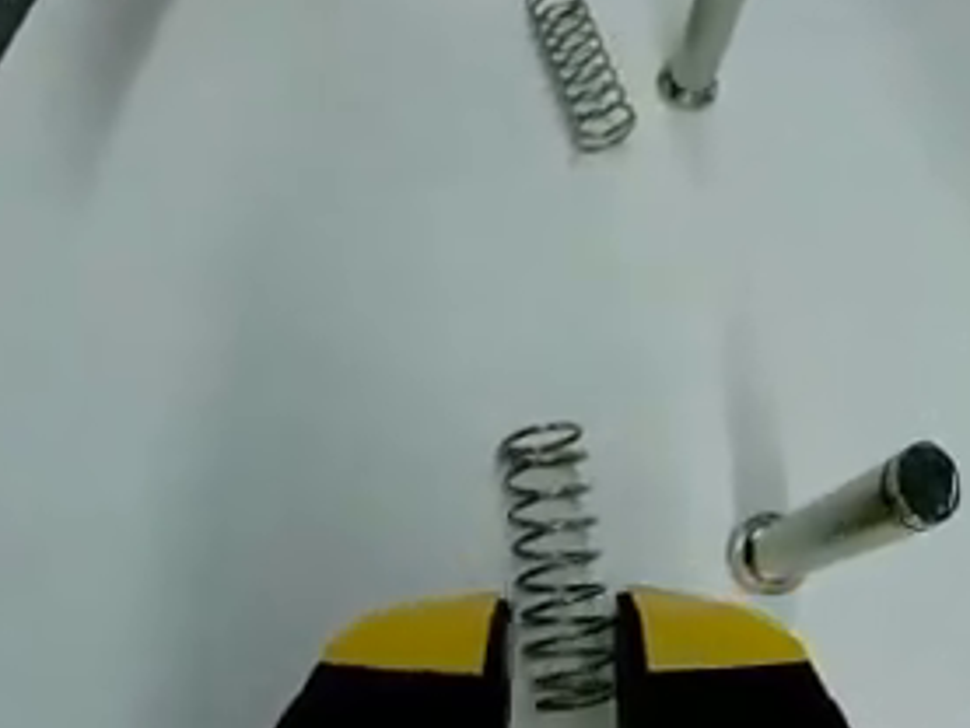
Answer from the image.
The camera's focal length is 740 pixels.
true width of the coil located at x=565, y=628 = 16 mm.
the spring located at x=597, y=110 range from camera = 180 mm.
